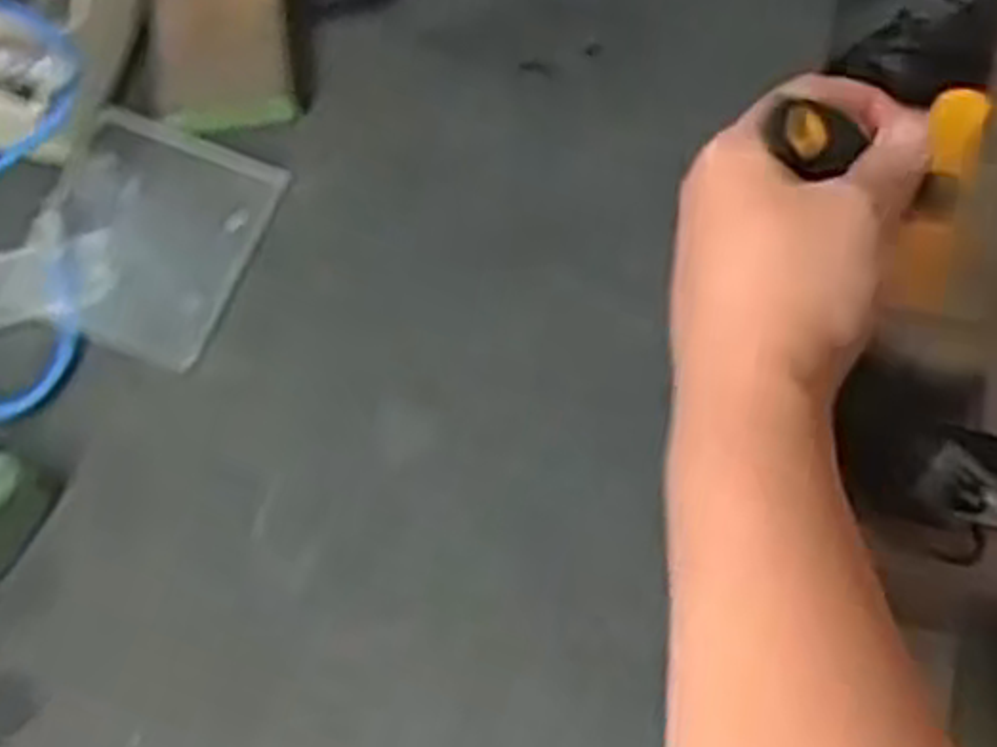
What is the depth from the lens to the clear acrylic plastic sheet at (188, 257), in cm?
71.2
